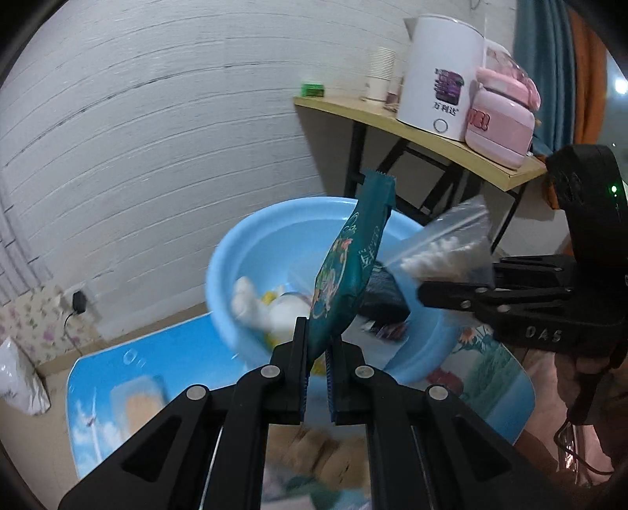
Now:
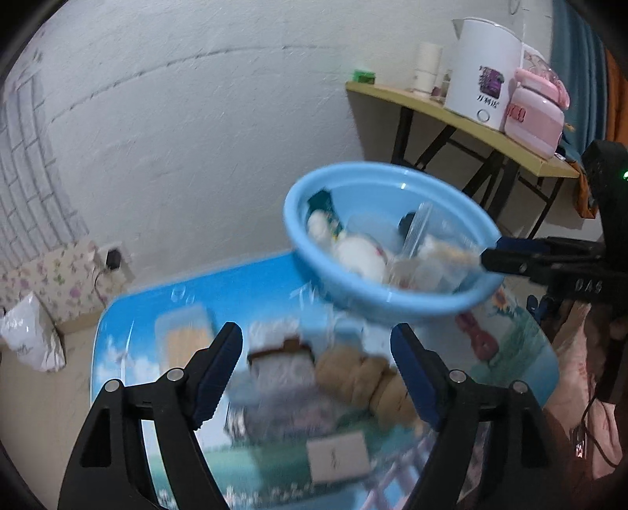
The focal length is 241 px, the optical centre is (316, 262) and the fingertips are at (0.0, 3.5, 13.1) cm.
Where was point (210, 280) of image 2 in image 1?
[159, 338]
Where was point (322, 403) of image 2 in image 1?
[270, 469]
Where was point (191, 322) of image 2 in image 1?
[143, 392]
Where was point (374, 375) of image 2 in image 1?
[313, 451]
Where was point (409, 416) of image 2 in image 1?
[356, 483]
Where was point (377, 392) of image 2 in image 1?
[319, 464]
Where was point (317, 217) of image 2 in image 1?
[240, 287]
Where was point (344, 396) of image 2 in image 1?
[287, 466]
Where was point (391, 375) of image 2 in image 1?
[332, 448]
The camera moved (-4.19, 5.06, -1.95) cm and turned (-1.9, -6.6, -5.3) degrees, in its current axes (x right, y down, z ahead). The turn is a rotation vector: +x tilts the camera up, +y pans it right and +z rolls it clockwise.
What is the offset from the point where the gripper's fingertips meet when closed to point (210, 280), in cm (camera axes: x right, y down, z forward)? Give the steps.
Match in image 1: (159, 338)
Lens distortion: too large to triangulate
Depth by eye ~ 28.6 cm
Right of the camera ~ -13.5 cm
Down from the camera ~ 2.2 cm
From the fingertips = (right, down, depth) - fingertips = (-13.5, 2.2, 28.6) - (0.0, 3.5, 13.1) = (-13.5, -1.3, 15.5) cm
Is that point where the fingertips would close? no
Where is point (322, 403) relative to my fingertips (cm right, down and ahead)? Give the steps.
Match in image 1: (270, 469)
Lens distortion: too large to triangulate
Depth by eye ~ 16.9 cm
Right of the camera ~ 0.5 cm
Down from the camera ~ 11.2 cm
From the fingertips = (right, down, depth) - fingertips = (0.5, 11.2, 16.9) - (0.0, 3.5, 13.1) = (0.5, 7.7, 3.8) cm
Is that point where the fingertips would close? no
